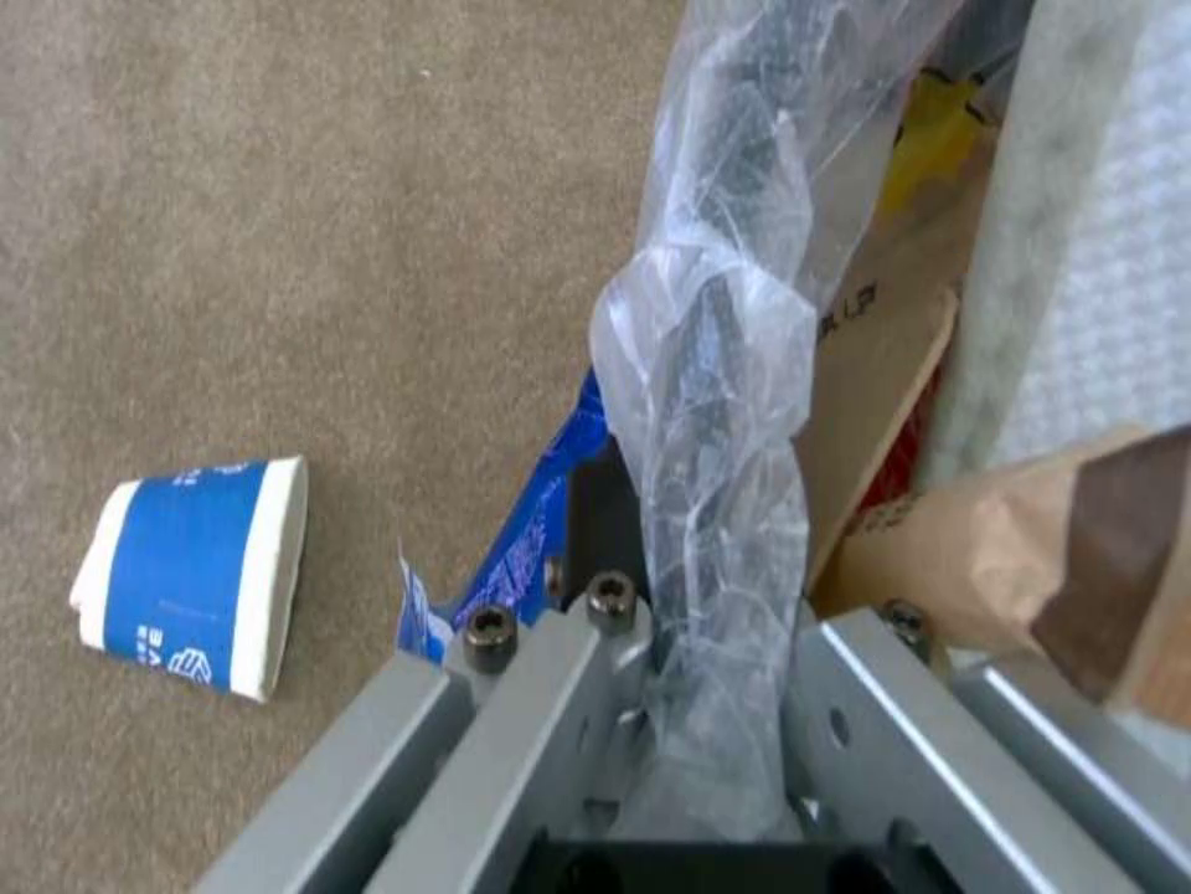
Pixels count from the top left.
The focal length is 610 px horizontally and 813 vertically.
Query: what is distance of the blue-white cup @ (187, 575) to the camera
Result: 0.351 meters
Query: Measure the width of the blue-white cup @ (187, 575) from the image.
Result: 0.119 meters
